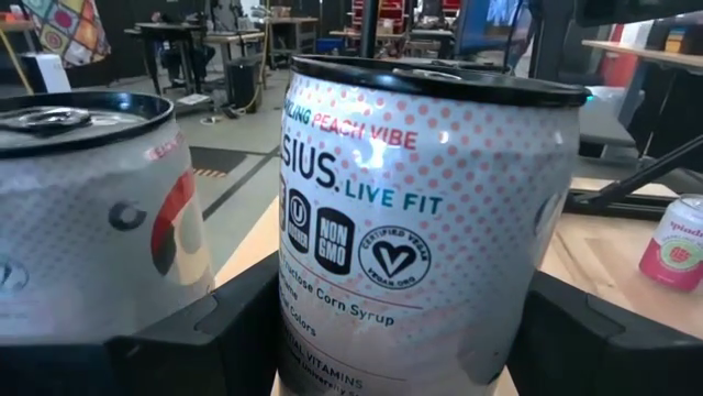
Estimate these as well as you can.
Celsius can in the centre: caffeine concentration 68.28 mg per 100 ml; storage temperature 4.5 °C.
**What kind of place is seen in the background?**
A workshop or lab

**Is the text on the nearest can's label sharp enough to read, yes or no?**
Yes

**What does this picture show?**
A close-up of a white Celsius drink can between dark gripper jaws, with another can on the left, a pink and white can on the right, and a workshop behind.

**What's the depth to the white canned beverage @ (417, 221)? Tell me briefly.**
The white canned beverage @ (417, 221) has a depth from the camera of 0.06 m.

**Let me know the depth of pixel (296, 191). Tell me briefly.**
The range from the camera to pixel (296, 191) is 0.07 m.

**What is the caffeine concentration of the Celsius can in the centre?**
The caffeine concentration is 68.28 mg per 100 ml.

